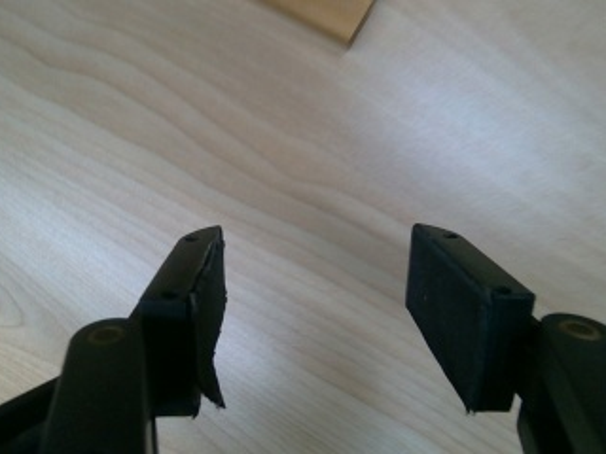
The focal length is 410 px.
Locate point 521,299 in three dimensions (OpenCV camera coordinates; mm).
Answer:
(36, 12, 70)

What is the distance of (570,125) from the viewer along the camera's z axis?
0.183 m

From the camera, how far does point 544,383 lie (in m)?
0.065

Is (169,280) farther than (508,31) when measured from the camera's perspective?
No

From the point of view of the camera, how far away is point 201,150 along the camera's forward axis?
0.188 metres

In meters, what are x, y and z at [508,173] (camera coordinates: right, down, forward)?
(0.089, -0.024, 0.183)

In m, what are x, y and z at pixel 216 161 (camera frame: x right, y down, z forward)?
(-0.040, -0.030, 0.188)

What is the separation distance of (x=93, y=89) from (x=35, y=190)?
56 mm

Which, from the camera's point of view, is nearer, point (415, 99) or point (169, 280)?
point (169, 280)

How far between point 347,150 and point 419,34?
0.202ft

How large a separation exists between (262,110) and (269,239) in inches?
2.34

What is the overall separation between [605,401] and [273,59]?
0.176 m

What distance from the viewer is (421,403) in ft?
0.588

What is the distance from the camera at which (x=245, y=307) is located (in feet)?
0.602

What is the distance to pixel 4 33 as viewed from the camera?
195 millimetres

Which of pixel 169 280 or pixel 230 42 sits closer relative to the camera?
pixel 169 280

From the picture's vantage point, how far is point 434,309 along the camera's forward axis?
0.300ft

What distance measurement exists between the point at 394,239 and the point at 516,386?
0.364ft

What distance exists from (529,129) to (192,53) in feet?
0.512

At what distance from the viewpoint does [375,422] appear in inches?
7.05

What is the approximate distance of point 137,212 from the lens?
0.187m
